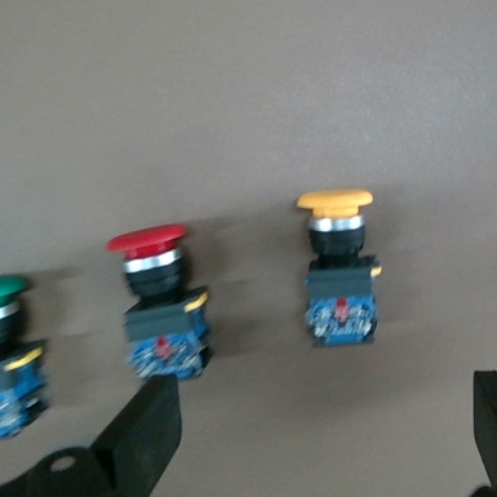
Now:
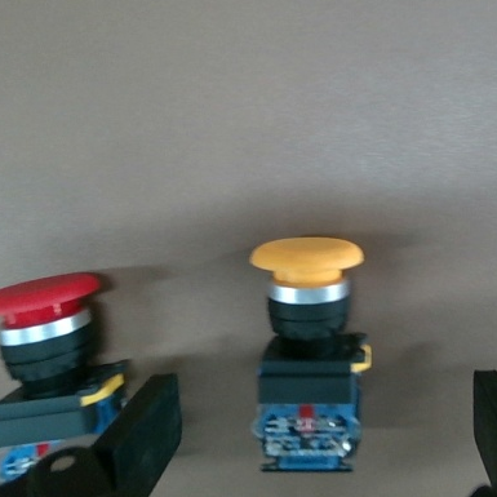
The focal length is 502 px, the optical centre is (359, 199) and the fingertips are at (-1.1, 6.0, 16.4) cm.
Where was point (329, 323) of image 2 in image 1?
[354, 243]
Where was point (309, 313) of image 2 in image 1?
[339, 237]
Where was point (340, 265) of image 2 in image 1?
[358, 202]
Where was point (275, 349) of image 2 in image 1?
[316, 262]
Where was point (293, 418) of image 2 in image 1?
[333, 308]
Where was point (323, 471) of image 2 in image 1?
[354, 344]
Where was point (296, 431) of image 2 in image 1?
[334, 317]
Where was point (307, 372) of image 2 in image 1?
[341, 277]
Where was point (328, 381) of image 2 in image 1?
[355, 282]
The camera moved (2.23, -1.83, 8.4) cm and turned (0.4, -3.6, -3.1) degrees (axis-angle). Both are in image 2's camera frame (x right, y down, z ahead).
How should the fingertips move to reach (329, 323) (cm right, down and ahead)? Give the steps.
In image 1: (354, 243)
Lens distortion: small
Corrected for the turn = (354, 243) rotated by (-0.4, 3.6, 3.1) degrees = (383, 247)
Disparity in y = 247 - 323 = -76 px
Pixels from centre = 247 - 199 = 48 px
Depth = (focal length * move down - pixels from centre * move ahead) / disparity = (502 * (-1.83) - 48 * 8.4) / (-76) = (-918.66 - 403.2) / (-76) = -1321.86 / (-76) = 17.4 cm
Right of the camera = (x - centre x) * depth / focal length = (329 - 359) * 17.4 / 502 = -1.0 cm
Down from the camera = (y - centre y) * depth / focal length = (323 - 199) * 17.4 / 502 = 4.3 cm
From the fingertips = (right, down, depth) - fingertips = (-1.0, 4.3, 17.4) - (-1.1, 6.0, 16.4) = (0.1, -1.7, 1.0) cm
Is that point where the fingertips would close? maybe
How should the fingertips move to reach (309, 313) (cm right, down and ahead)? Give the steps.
In image 1: (339, 237)
Lens distortion: small
Corrected for the turn = (339, 237) rotated by (-0.4, 3.6, 3.1) degrees = (368, 240)
Disparity in y = 240 - 313 = -73 px
Pixels from centre = 240 - 199 = 41 px
Depth = (focal length * move down - pixels from centre * move ahead) / disparity = (502 * (-1.83) - 41 * 8.4) / (-73) = (-918.66 - 344.4) / (-73) = -1263.06 / (-73) = 17.3 cm
Right of the camera = (x - centre x) * depth / focal length = (309 - 359) * 17.3 / 502 = -1.7 cm
Down from the camera = (y - centre y) * depth / focal length = (313 - 199) * 17.3 / 502 = 3.9 cm
From the fingertips = (right, down, depth) - fingertips = (-1.7, 3.9, 17.3) - (-1.1, 6.0, 16.4) = (-0.6, -2.1, 0.9) cm
Is that point where the fingertips would close? no
